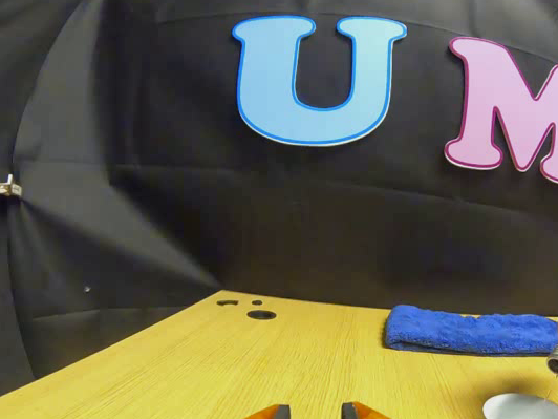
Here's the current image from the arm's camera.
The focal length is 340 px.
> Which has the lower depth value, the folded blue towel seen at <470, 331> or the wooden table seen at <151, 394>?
the wooden table
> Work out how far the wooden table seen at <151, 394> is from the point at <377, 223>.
approximately 53 cm
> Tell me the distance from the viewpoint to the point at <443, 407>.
approximately 28 cm
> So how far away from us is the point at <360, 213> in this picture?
approximately 66 cm
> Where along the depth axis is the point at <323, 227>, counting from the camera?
approximately 68 cm
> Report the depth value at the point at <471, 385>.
approximately 33 cm
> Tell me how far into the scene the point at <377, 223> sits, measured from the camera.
approximately 66 cm
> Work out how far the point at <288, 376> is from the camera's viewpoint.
approximately 37 cm
